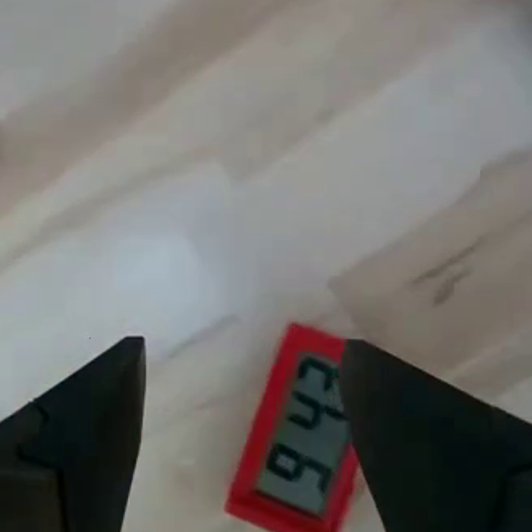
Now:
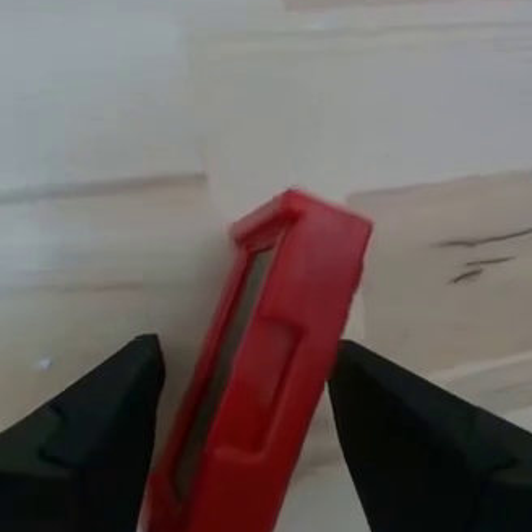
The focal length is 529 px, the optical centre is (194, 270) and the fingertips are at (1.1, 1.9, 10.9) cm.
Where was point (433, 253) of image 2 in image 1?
[411, 292]
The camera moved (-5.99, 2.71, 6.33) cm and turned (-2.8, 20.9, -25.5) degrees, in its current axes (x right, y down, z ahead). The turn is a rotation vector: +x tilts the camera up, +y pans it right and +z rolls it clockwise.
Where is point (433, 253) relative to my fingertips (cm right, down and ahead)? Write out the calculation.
Same point in image 1: (411, 292)
Lens distortion: small
With the camera's turn undone = (411, 292) rotated by (2.8, -20.9, 25.5) degrees = (190, 310)
Shift in x = 190 − 433 = -243 px
Pixels from centre = 190 − 194 = -4 px
Depth = (focal length × move right − pixels from centre × move ahead) / shift = (529 × (-5.99) − (-4) × 6.33) / (-243) = (-3168.71 − (-25.32)) / (-243) = -3143.39 / (-243) = 12.9 cm
Right of the camera = (x − centre x) × depth / focal length = (433 − 194) × 12.9 / 529 = 5.8 cm
Down from the camera = (y − centre y) × depth / focal length = (253 − 270) × 12.9 / 529 = -0.4 cm
From the fingertips = (right, down, depth) − fingertips = (5.8, -0.4, 12.9) − (1.1, 1.9, 10.9) = (4.7, -2.3, 2.0) cm
Between the fingers? no
